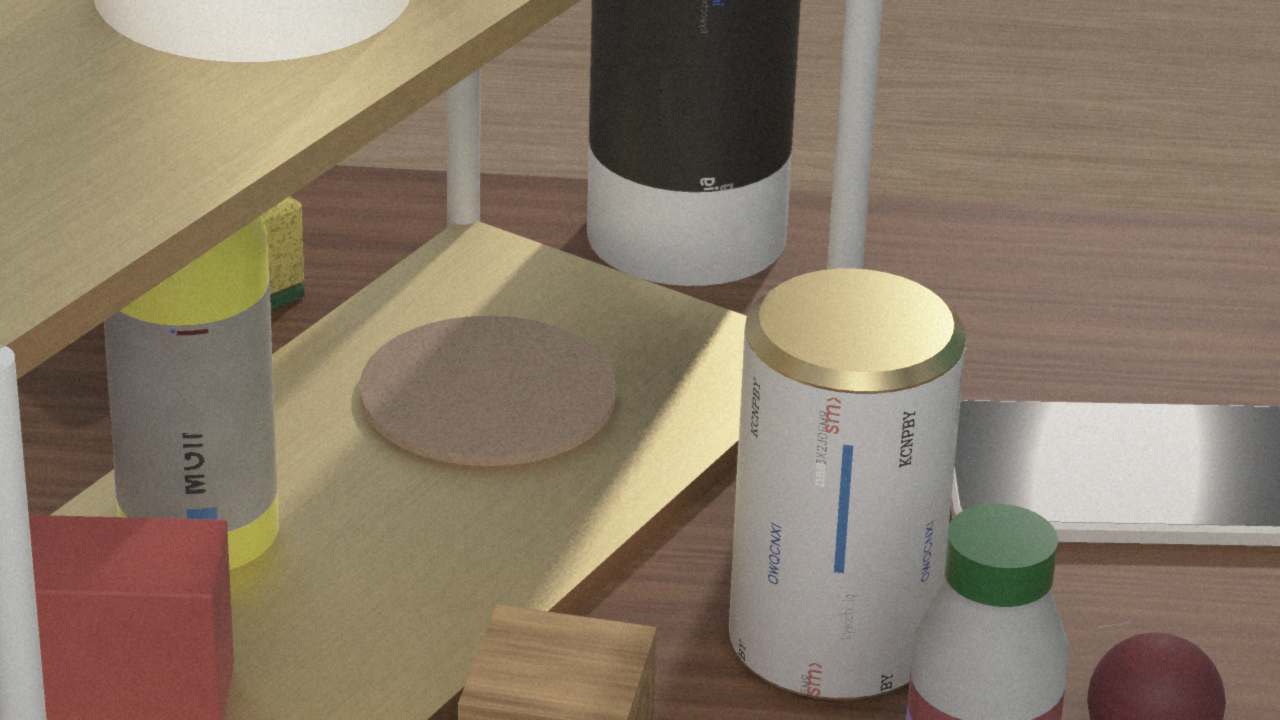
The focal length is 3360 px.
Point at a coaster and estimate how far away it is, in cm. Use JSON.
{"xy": [487, 390], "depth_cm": 115.6}
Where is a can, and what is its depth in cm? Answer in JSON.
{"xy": [842, 479], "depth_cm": 99.1}
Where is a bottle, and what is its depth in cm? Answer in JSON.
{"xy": [992, 623], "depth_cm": 91.0}
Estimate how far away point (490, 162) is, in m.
2.82
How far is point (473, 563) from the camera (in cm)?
107.8
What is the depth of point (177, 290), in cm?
101.2
